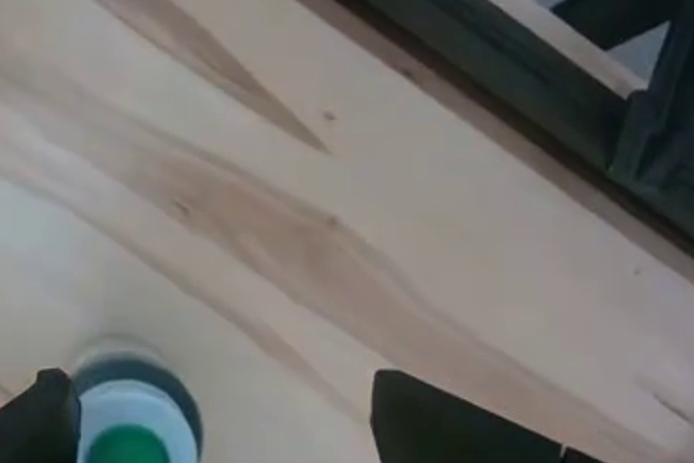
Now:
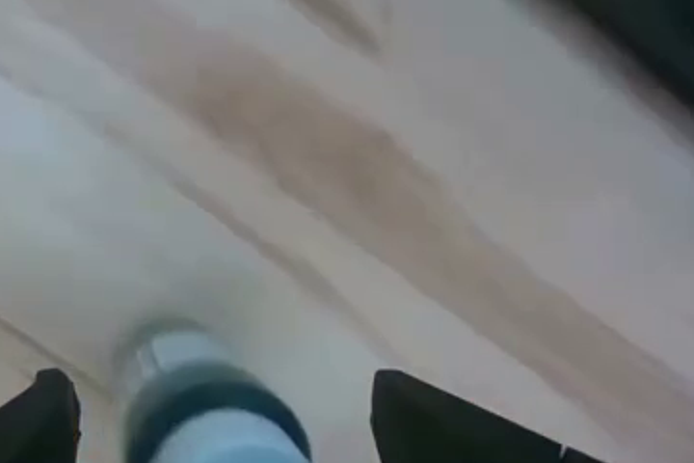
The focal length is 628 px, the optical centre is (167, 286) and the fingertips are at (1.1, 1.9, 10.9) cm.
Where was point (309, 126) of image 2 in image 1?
[267, 213]
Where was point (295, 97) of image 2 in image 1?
[255, 190]
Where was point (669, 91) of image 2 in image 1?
[575, 173]
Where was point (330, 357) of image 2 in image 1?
[288, 410]
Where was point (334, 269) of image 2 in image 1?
[289, 331]
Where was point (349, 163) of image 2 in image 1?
[303, 243]
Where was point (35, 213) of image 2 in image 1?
[27, 290]
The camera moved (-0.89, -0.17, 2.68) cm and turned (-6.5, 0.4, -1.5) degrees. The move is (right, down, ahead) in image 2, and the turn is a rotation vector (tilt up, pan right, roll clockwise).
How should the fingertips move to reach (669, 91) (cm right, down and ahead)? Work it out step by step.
Same point in image 1: (575, 173)
Lens distortion: small
Corrected for the turn = (575, 173) rotated by (6.5, -0.4, 1.5) degrees = (583, 109)
Parallax in x = 583 - 669 = -86 px
Pixels from centre = 583 - 167 = 416 px
Depth = (focal length * move right - pixels from centre * move ahead) / parallax = (628 * (-0.89) - 416 * 2.68) / (-86) = (-558.92 - 1114.88) / (-86) = -1673.8 / (-86) = 19.5 cm
Right of the camera ~ 15.8 cm
Down from the camera ~ -6.1 cm
From the fingertips = (right, down, depth) - fingertips = (15.8, -6.1, 19.5) - (1.1, 1.9, 10.9) = (14.7, -8.0, 8.6) cm
Between the fingers? no
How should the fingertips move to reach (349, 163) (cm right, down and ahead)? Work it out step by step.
Same point in image 1: (303, 243)
Lens distortion: small
Corrected for the turn = (303, 243) rotated by (6.5, -0.4, 1.5) degrees = (302, 174)
Parallax in x = 302 - 349 = -47 px
Pixels from centre = 302 - 167 = 135 px
Depth = (focal length * move right - pixels from centre * move ahead) / parallax = (628 * (-0.89) - 135 * 2.68) / (-47) = (-558.92 - 361.8) / (-47) = -920.72 / (-47) = 19.6 cm
Right of the camera = (x - centre x) * depth / focal length = (349 - 167) * 19.6 / 628 = 5.7 cm
Down from the camera = (y - centre y) * depth / focal length = (163 - 286) * 19.6 / 628 = -3.8 cm
From the fingertips = (right, down, depth) - fingertips = (5.7, -3.8, 19.6) - (1.1, 1.9, 10.9) = (4.6, -5.7, 8.7) cm
Between the fingers? no
